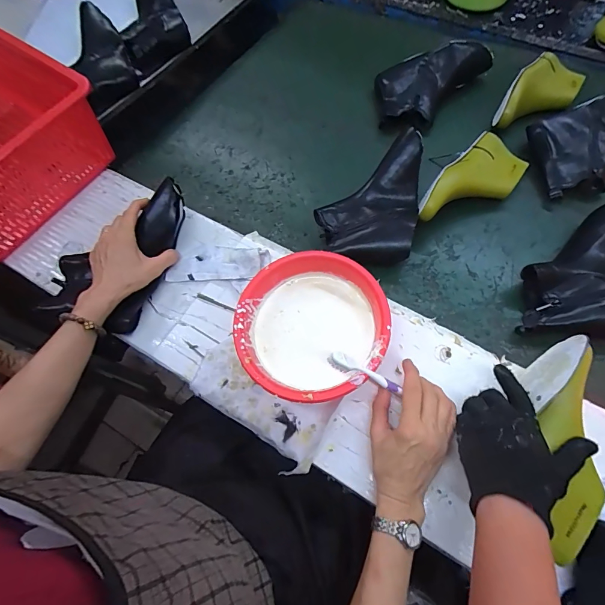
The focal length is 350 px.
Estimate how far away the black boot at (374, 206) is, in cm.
59.5
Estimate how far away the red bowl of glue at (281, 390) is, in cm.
47.1
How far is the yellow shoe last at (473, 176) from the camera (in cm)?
60.3
